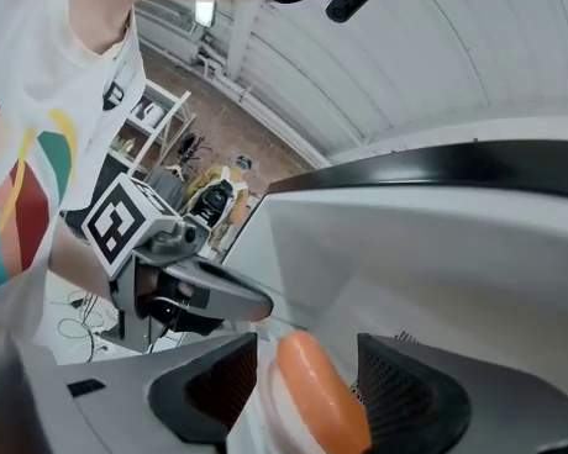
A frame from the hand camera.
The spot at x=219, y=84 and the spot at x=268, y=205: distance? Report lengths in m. 3.189
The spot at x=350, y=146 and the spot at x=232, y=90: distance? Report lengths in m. 1.897
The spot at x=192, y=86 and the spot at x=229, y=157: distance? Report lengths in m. 1.376
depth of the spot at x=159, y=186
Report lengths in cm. 204.3
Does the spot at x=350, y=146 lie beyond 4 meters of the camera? no
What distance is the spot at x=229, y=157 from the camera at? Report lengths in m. 2.674
